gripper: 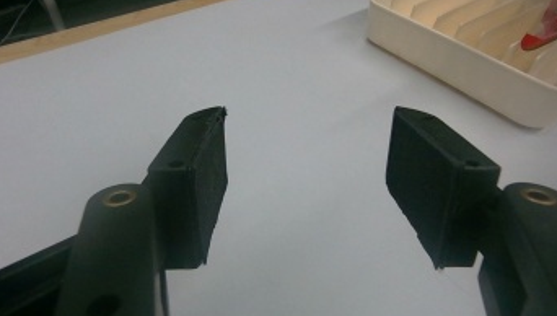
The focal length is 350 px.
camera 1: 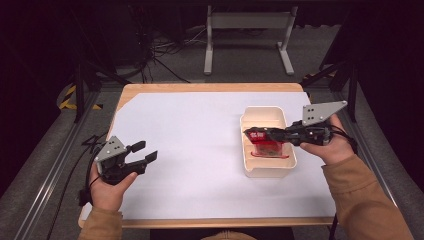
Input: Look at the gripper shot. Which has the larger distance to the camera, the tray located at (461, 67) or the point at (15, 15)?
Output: That would be the point at (15, 15).
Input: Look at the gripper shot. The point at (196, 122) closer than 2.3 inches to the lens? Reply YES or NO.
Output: NO
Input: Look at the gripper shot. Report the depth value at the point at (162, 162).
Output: Looks like 3 inches.
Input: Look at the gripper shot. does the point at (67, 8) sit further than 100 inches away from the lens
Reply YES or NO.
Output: NO
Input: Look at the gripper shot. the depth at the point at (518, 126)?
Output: The point at (518, 126) sits about 13 inches away.
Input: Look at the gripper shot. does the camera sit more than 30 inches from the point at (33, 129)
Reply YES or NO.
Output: NO
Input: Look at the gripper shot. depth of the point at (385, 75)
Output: 15 inches, roughly.
